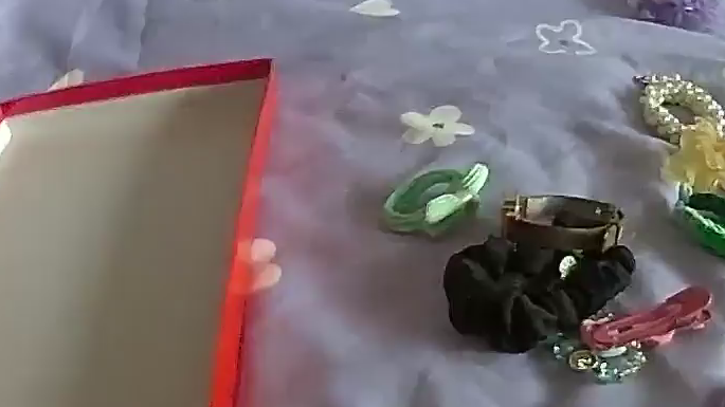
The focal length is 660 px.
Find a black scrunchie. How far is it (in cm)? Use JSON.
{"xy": [512, 297], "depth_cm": 25.6}
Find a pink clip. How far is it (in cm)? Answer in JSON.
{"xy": [688, 307], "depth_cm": 25.9}
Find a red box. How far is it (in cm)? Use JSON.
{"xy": [59, 293], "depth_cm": 28.5}
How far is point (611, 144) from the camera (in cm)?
36.7
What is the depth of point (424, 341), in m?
0.26
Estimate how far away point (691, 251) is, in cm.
30.6
